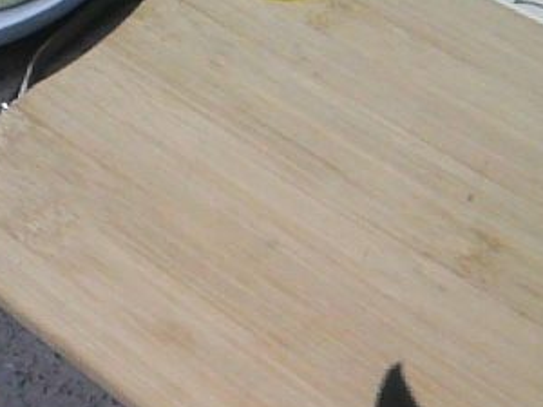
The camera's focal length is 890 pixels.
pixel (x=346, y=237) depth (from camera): 33.3 centimetres
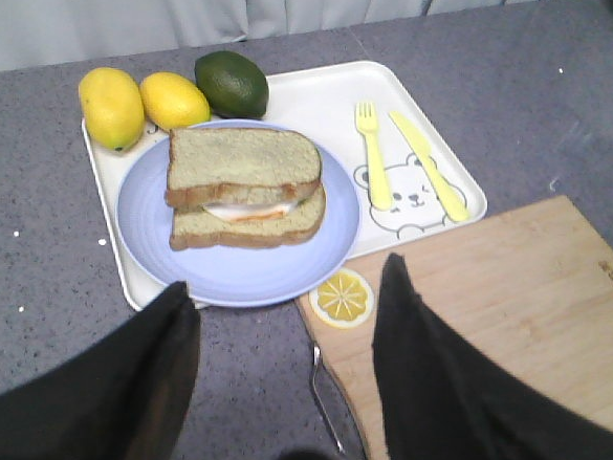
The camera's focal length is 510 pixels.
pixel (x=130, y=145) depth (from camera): 51.4 centimetres
